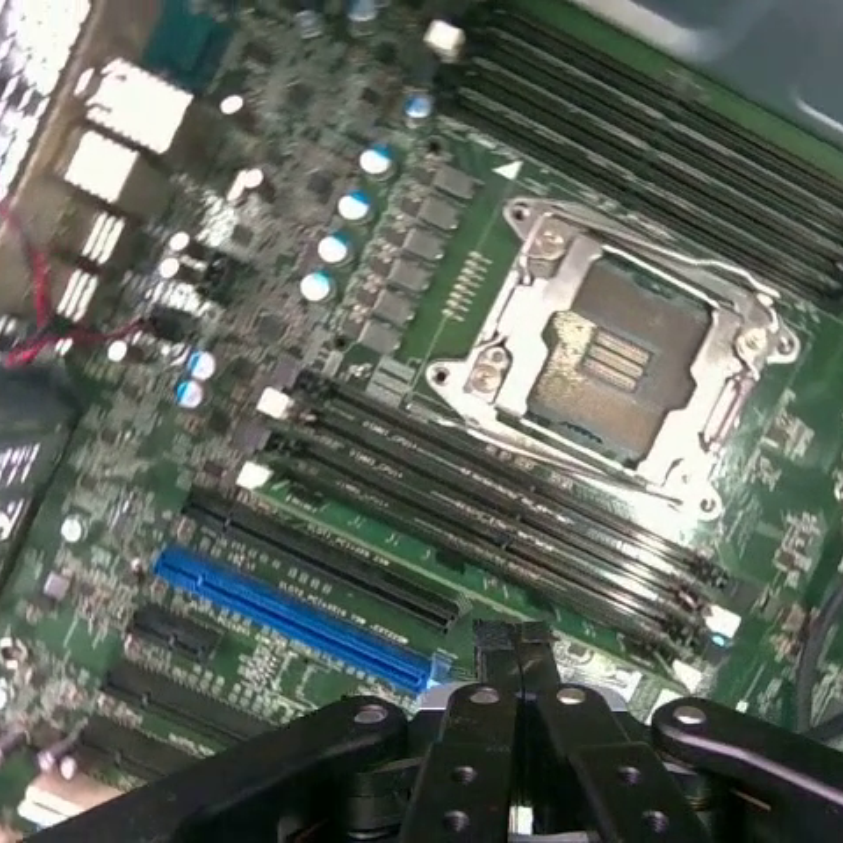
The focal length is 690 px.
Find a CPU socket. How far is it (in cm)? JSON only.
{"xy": [613, 367], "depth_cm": 21.8}
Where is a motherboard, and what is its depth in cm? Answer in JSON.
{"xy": [518, 329], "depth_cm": 21.0}
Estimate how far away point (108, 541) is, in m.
0.218
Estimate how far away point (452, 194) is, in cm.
20.8
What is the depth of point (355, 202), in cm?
20.6
